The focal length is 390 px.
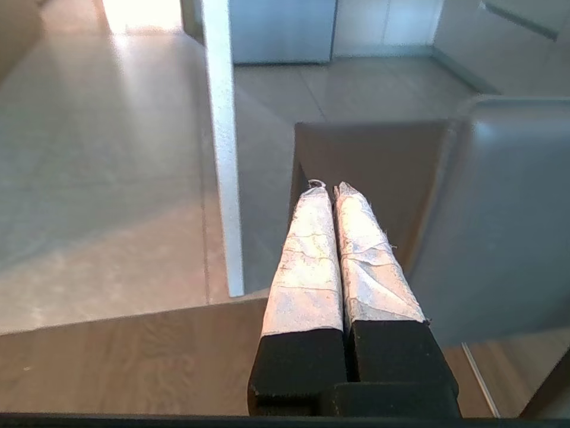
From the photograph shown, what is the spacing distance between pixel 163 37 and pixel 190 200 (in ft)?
5.749

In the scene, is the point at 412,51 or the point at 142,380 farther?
the point at 412,51

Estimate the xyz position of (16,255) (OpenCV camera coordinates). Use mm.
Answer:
(-780, 120, 1130)

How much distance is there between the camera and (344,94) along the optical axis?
2.079 m

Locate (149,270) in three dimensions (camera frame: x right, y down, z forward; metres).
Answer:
(-0.391, 0.163, 1.119)

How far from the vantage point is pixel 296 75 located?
2234 mm

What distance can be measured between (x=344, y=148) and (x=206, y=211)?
2.656ft

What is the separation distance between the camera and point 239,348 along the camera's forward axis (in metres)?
0.950

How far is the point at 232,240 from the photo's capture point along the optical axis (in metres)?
0.932

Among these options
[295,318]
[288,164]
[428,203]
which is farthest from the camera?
[288,164]

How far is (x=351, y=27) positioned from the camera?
2352 mm

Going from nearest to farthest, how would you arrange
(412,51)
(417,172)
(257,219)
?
(417,172), (257,219), (412,51)

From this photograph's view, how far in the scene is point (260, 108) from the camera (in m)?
1.904

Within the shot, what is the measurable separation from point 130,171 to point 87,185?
0.512 ft

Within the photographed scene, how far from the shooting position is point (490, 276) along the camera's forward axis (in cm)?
30.9

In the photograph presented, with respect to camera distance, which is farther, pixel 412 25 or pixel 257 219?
pixel 412 25

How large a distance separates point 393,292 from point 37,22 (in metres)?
3.047

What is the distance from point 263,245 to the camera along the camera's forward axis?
121.0 cm

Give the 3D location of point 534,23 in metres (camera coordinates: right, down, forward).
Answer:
(1.131, -0.862, 1.695)

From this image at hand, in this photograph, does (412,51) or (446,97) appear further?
(412,51)

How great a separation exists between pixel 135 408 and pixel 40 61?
212.8 cm

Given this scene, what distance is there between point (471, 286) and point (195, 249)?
38.40 inches

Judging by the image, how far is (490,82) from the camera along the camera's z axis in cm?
201.5
